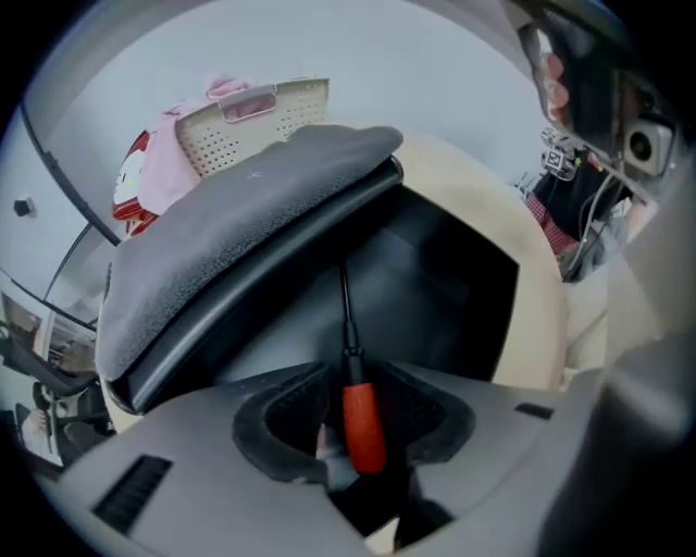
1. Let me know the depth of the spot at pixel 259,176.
approx. 8.6 cm
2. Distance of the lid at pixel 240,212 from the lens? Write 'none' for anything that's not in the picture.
approx. 6.6 cm
